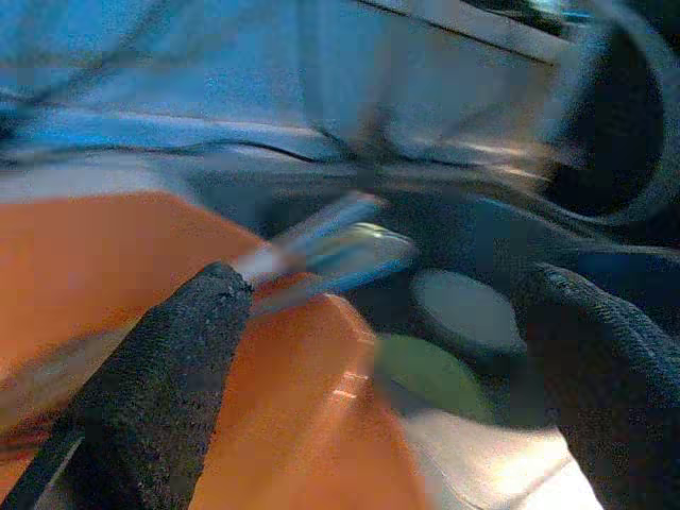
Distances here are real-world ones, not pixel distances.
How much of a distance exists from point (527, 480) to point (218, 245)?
8.29 inches

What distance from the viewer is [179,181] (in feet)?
1.424

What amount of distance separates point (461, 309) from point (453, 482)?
41.9cm

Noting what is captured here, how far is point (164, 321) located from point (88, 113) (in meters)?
0.442

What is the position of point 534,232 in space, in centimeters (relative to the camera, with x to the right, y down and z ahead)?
(29.2, -3.5, 65.5)

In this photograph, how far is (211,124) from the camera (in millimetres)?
506

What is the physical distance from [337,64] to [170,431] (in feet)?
1.773

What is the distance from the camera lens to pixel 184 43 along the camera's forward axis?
0.433m

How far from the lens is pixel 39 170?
1.242 ft

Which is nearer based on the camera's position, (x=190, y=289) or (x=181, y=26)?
(x=190, y=289)

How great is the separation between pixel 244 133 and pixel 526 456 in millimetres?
450

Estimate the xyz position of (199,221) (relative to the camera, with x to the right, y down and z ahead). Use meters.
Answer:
(-0.081, -0.019, 0.246)

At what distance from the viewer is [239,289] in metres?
0.096

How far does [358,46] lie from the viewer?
536mm

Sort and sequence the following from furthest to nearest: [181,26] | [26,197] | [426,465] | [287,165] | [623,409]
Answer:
1. [287,165]
2. [181,26]
3. [26,197]
4. [426,465]
5. [623,409]

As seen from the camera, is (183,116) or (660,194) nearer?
(183,116)

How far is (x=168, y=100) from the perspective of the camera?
466mm

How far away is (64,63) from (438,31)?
459 mm

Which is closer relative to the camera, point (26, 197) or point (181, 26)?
point (26, 197)

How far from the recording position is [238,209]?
16.52 inches

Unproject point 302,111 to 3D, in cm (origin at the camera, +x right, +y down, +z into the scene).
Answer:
(-5.1, -18.4, 55.2)

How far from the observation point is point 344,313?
0.624 ft

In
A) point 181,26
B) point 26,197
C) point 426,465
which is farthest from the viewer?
point 181,26
